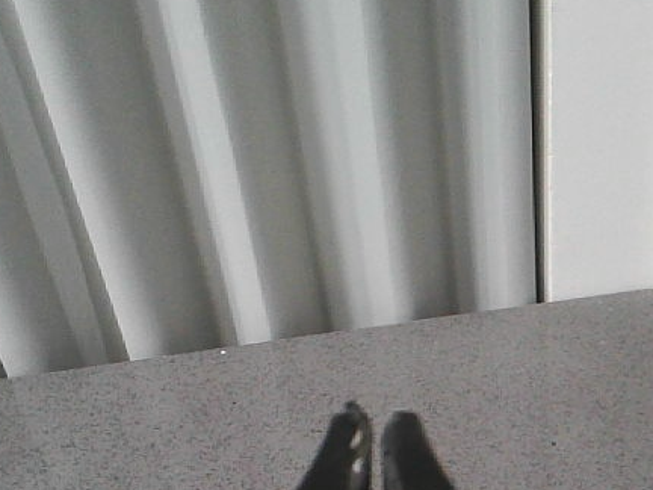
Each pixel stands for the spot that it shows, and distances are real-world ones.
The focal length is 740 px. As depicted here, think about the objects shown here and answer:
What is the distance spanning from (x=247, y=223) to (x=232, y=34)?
168 mm

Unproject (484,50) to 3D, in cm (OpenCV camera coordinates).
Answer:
(13.4, -16.4, 62.5)

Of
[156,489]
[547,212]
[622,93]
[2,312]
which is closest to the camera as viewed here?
[156,489]

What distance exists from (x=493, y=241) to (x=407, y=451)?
2.050ft

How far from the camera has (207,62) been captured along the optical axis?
2.068 ft

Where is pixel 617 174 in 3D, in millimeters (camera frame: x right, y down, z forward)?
(264, -64, 662)

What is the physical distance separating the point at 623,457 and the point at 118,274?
0.47 meters

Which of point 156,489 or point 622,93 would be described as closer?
point 156,489

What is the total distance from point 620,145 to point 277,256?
332 millimetres

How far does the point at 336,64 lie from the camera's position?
0.65 meters

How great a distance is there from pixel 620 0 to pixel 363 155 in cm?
24.8

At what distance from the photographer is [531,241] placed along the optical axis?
2.309 ft

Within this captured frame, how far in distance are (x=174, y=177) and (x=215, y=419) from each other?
0.23 m

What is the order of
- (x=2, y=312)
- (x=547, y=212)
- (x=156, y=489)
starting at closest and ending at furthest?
(x=156, y=489) → (x=547, y=212) → (x=2, y=312)

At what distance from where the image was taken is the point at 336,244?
2.394 ft

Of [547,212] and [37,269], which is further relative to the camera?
[37,269]

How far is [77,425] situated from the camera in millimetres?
665

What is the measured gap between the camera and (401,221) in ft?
2.27

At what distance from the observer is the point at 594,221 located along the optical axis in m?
0.68

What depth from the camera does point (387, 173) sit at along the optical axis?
0.67 meters

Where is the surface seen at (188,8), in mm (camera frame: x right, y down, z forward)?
(-111, -191, 615)

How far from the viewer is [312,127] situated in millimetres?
681

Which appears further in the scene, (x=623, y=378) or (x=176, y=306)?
(x=176, y=306)
